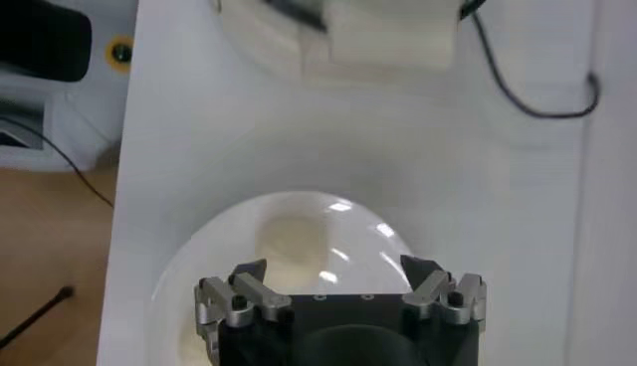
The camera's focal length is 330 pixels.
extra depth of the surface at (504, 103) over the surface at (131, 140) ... 9.2 cm
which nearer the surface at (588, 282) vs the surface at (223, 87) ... The surface at (223, 87)
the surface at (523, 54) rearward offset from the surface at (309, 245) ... 6.8 cm
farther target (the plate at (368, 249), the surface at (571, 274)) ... The surface at (571, 274)
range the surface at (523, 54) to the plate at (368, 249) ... 34.0 cm
